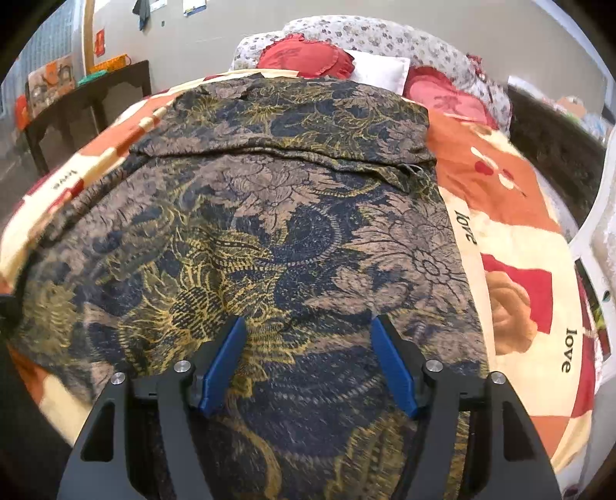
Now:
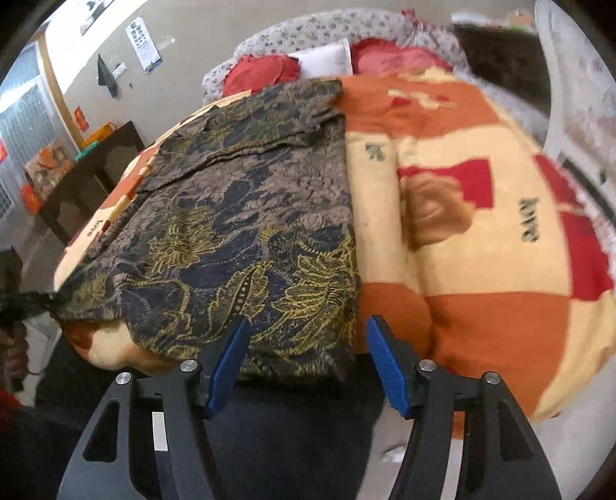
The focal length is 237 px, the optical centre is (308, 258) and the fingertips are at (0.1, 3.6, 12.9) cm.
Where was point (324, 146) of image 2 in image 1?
[422, 201]
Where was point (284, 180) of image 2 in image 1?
[394, 247]
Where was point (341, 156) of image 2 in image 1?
[451, 231]
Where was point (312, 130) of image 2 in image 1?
[414, 172]
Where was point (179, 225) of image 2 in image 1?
[208, 265]
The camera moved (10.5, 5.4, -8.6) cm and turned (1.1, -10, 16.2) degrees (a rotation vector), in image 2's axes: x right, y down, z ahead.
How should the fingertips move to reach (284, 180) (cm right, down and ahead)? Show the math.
In image 1: (394, 247)
Lens distortion: small
Corrected for the turn = (394, 247) rotated by (-1.1, 10, -16.2) degrees = (437, 219)
Disparity in x = 437 - 284 = 153 px
Pixels from centre = 437 - 308 = 129 px
Depth = (focal length * move right - pixels from centre * move ahead) / disparity = (237 * 10.5 - 129 * (-8.6)) / 153 = (2488.5 - (-1109.4)) / 153 = 3597.9 / 153 = 23.5 cm
Right of the camera ≈ -2.5 cm
Down from the camera ≈ -8.1 cm
Offset = (right, down, depth) - fingertips = (-2.5, -8.1, 23.5) - (0.1, 3.6, 12.9) = (-2.6, -11.7, 10.6) cm
Would the fingertips close on that exact spot? no
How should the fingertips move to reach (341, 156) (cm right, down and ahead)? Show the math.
In image 1: (451, 231)
Lens distortion: too large to triangulate
Depth ≈ 24.2 cm
Right of the camera ≈ 3.6 cm
Down from the camera ≈ -11.2 cm
Offset = (right, down, depth) - fingertips = (3.6, -11.2, 24.2) - (0.1, 3.6, 12.9) = (3.5, -14.8, 11.3) cm
Would the fingertips close on that exact spot? no
